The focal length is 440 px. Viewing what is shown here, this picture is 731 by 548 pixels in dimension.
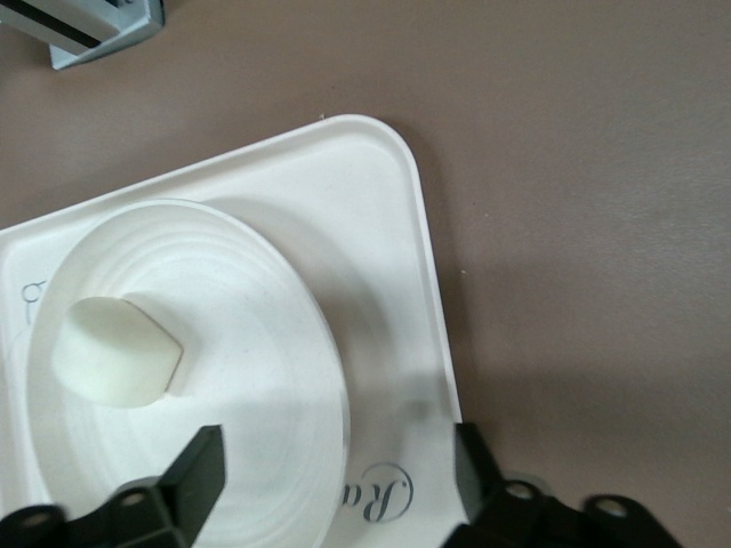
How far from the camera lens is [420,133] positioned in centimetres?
19.6

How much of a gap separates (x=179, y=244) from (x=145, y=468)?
0.427 feet

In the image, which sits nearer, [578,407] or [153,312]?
[578,407]

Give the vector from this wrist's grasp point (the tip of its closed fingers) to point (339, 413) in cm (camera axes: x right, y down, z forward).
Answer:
(-0.2, 0.4, 4.1)

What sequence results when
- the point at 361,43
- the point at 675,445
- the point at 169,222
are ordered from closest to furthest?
the point at 675,445 → the point at 361,43 → the point at 169,222

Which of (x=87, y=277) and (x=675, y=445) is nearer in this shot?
(x=675, y=445)

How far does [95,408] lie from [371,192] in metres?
0.211

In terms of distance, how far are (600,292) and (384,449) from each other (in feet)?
0.369

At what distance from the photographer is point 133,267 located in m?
0.242

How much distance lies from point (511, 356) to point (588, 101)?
10.7 centimetres

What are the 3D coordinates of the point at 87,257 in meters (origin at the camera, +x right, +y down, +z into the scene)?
(-0.153, -0.010, 0.238)

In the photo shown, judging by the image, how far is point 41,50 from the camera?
11.06 inches

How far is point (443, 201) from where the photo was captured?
19.3 cm

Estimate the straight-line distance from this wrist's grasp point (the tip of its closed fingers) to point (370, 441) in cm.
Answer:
4.1

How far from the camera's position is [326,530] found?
0.202m

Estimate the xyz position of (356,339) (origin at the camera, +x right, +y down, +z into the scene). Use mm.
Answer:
(-5, 29, 201)

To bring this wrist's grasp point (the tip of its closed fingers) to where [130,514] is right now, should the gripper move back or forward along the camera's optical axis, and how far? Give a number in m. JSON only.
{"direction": "back", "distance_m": 0.063}

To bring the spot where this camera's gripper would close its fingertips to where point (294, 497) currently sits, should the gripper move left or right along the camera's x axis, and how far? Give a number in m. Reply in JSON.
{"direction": "left", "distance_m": 0.025}

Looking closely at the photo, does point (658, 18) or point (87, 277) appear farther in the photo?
point (87, 277)

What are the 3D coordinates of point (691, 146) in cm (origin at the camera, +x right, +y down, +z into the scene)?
(11.9, -4.7, 16.1)

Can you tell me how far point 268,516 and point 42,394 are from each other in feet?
0.501

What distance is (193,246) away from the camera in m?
0.229

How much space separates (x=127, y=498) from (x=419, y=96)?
0.180 metres

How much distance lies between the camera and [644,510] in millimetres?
98

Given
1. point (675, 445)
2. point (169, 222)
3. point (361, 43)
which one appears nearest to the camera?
point (675, 445)

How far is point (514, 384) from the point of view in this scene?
182 millimetres

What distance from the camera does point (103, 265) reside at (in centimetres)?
24.2
